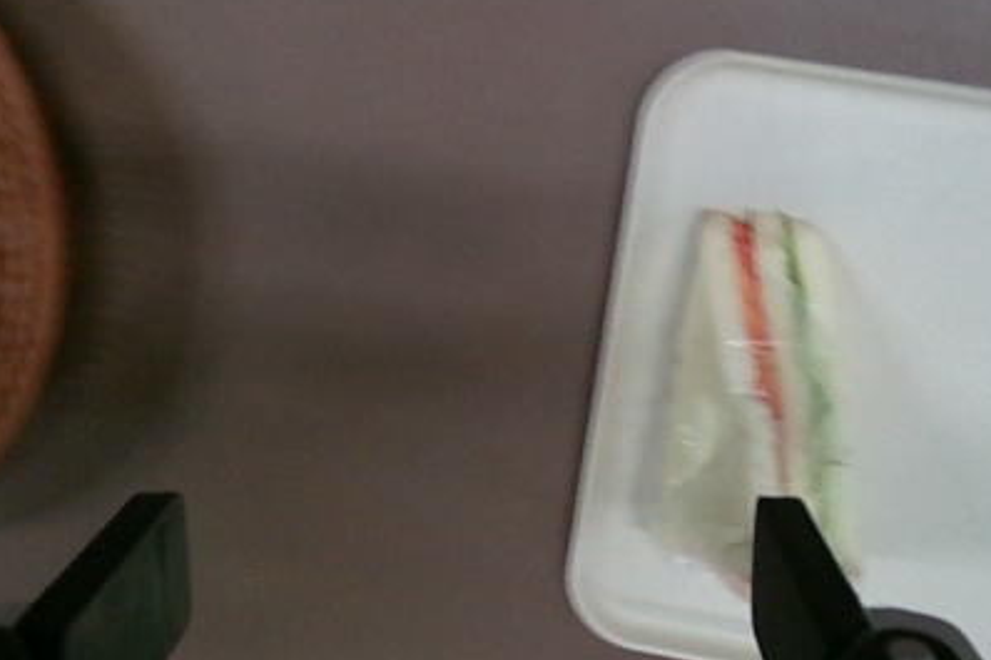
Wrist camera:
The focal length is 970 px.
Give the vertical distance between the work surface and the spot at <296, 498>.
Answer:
Its height is 0 mm.
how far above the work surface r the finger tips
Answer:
I'd estimate 247 mm.
